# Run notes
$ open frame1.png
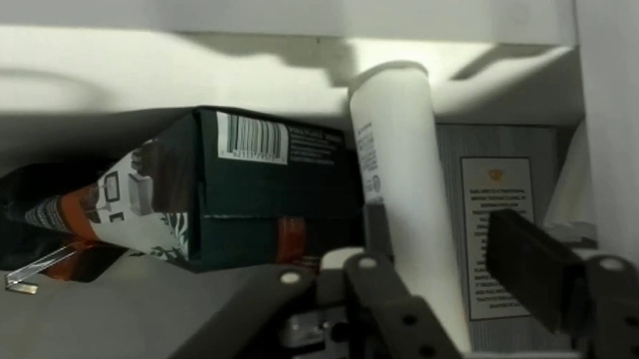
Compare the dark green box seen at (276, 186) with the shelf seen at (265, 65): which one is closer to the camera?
the shelf
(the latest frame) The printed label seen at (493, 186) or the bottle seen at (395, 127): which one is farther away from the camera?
the printed label
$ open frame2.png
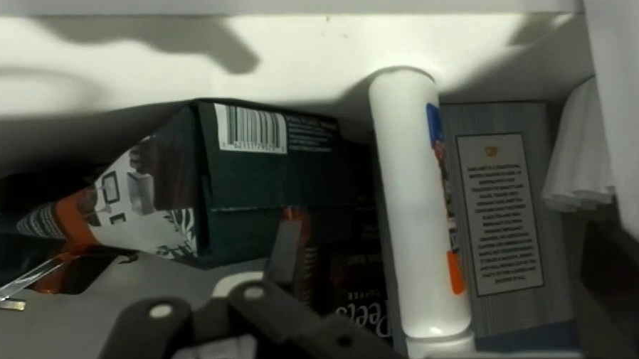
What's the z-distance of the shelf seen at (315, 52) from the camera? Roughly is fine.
roughly 17 cm
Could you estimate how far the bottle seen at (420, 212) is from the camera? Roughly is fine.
roughly 19 cm
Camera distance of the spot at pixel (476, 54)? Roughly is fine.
roughly 19 cm
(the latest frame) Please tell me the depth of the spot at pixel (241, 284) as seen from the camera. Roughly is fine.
roughly 12 cm
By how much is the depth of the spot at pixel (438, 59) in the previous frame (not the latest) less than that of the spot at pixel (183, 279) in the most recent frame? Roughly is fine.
25 cm
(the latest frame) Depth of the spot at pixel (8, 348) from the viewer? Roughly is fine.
roughly 38 cm
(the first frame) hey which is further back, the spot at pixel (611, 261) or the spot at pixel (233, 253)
the spot at pixel (233, 253)
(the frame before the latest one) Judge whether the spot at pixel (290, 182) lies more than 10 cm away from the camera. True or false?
true
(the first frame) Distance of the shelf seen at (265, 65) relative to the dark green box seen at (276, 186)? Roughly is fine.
roughly 8 cm
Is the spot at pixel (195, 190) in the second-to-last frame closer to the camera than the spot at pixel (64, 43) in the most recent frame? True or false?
false
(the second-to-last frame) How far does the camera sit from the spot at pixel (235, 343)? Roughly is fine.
roughly 10 cm
